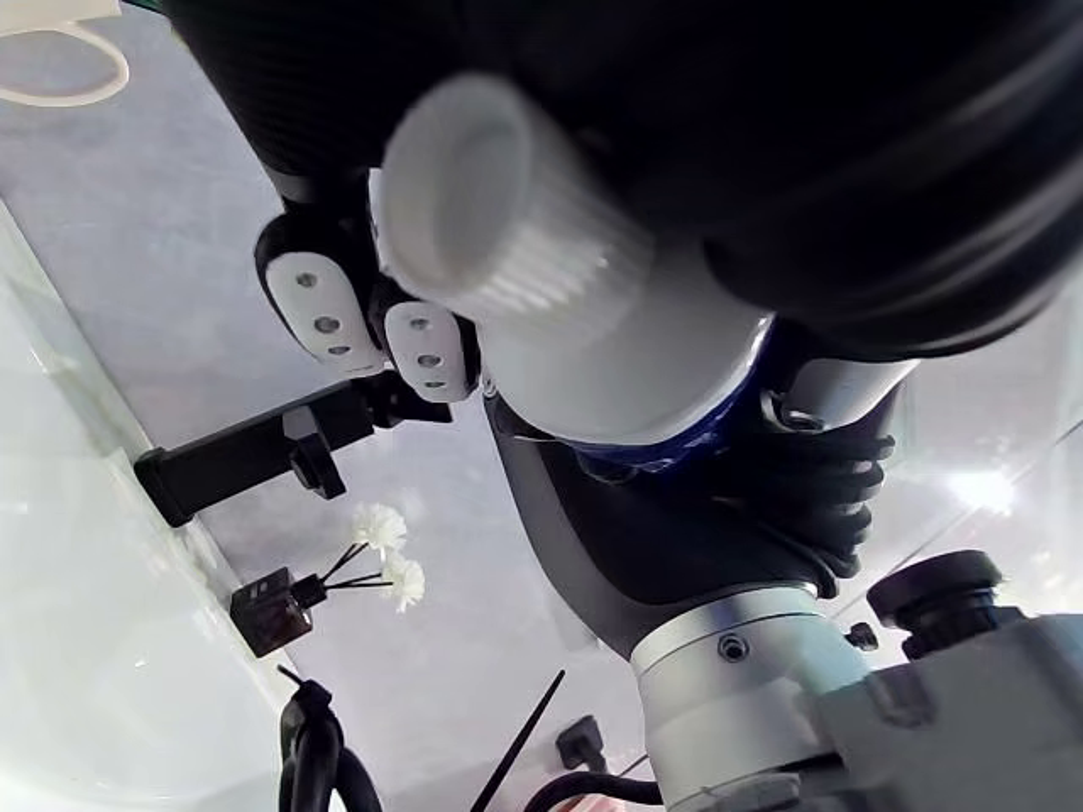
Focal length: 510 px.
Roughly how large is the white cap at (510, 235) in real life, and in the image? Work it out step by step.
Actual size: about 3.6 cm
Edge pixels: (400, 125), (604, 330)
Apparent size = sqrt((604 - 400)^2 + (330 - 125)^2) = 289 px
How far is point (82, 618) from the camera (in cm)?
26.4
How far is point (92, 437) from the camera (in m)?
0.273
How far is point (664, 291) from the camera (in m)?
0.067
